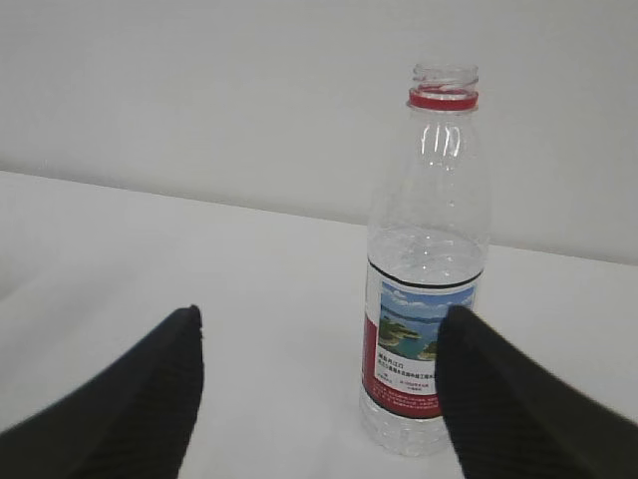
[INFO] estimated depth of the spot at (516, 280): 44.0 cm
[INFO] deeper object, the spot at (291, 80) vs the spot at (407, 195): The spot at (291, 80)
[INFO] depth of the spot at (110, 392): 7.9 cm
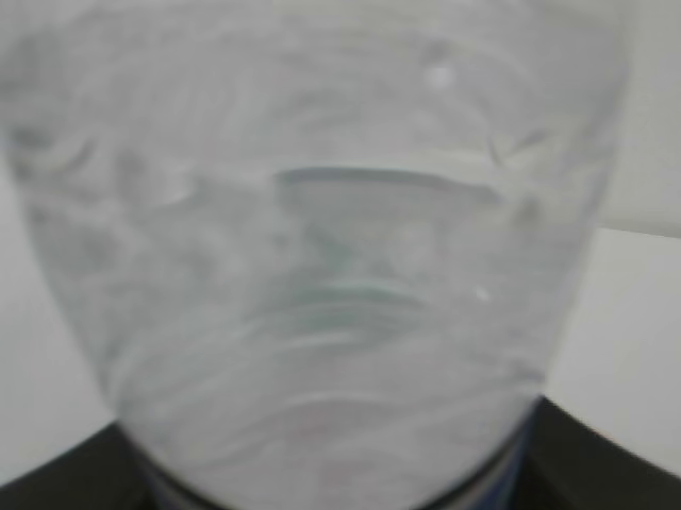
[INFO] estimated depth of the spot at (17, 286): 35.1 cm
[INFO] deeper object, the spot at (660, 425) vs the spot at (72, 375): The spot at (72, 375)
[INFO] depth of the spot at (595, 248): 36.7 cm
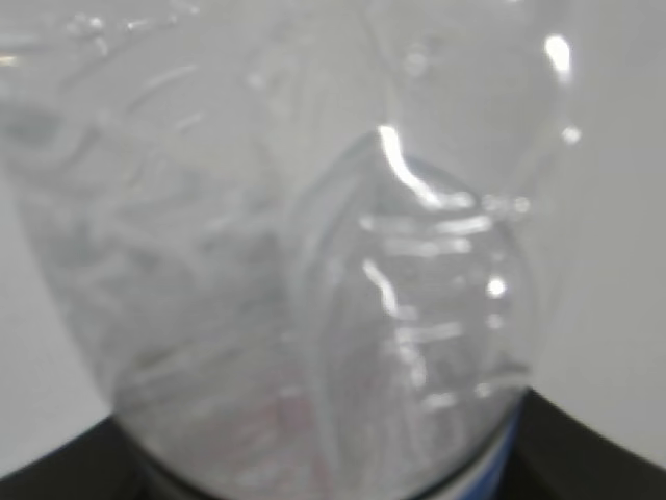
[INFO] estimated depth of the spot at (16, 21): 24.3 cm
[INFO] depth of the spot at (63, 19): 26.1 cm
